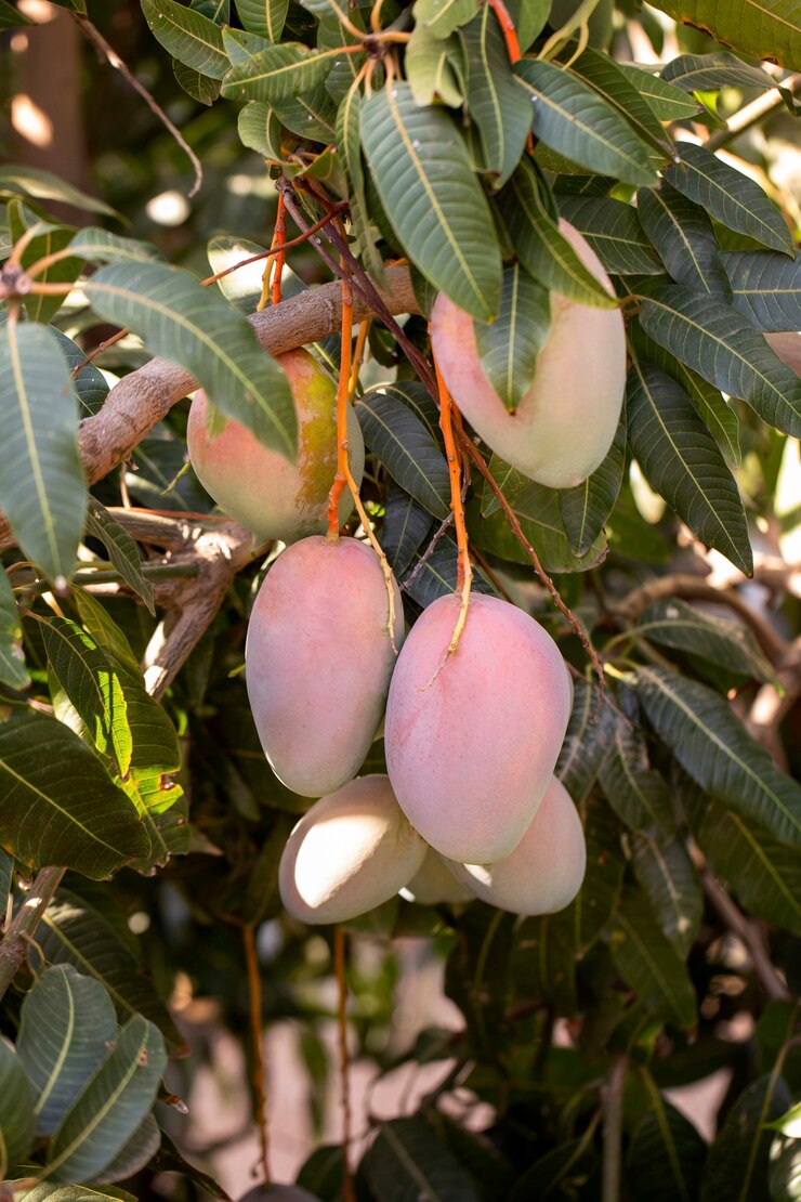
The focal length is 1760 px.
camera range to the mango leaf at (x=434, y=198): 77 cm
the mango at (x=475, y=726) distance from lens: 82 cm
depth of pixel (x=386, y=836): 93 cm
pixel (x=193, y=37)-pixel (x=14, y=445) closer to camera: Pixel (x=14, y=445)
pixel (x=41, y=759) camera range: 89 cm
